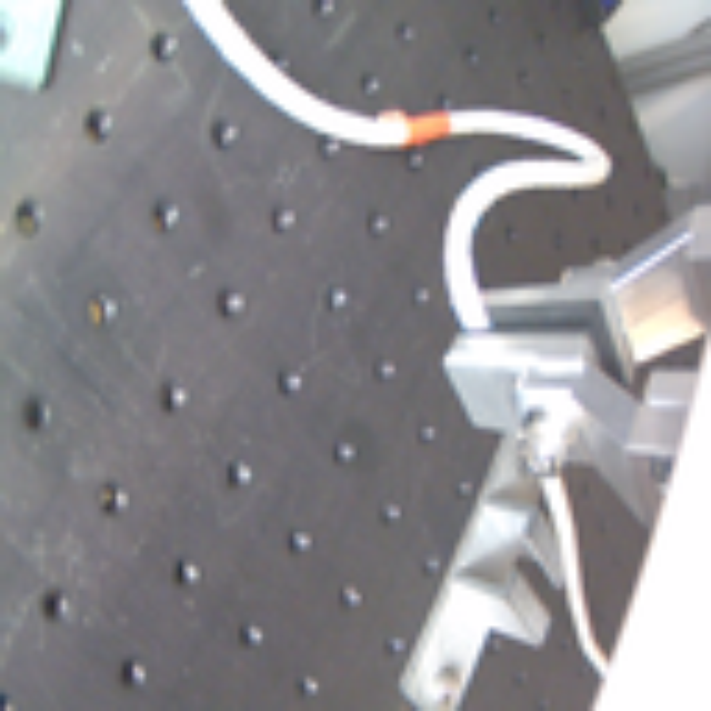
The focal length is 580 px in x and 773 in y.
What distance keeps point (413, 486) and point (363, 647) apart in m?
0.044

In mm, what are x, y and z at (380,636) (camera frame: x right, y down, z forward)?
(10, 70, 185)

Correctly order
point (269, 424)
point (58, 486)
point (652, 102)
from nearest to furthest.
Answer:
1. point (58, 486)
2. point (269, 424)
3. point (652, 102)

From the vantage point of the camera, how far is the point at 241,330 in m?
0.157

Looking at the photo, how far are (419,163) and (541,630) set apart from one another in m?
0.132

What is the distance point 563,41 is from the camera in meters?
0.259

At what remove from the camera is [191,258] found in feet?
0.487

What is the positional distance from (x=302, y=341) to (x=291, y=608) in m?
0.059

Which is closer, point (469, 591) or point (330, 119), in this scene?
point (330, 119)

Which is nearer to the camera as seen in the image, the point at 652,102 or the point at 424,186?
the point at 424,186

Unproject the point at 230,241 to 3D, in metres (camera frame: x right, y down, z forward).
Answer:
(-0.033, -0.023, 0.155)

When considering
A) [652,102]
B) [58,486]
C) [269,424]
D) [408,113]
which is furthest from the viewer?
[652,102]

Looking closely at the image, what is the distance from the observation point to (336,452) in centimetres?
17.9

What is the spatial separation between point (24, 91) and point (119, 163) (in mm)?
28

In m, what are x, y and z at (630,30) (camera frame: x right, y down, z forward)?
(0.517, -0.449, 0.938)

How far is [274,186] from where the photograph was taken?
6.43 inches

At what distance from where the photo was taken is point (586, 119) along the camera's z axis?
0.268 metres

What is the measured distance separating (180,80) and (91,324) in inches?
2.14

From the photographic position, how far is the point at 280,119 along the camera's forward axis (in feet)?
0.540

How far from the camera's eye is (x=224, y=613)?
0.152 m

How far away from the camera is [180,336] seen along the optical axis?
0.146 meters

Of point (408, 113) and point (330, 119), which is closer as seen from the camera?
point (330, 119)

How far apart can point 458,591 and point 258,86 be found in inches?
5.67
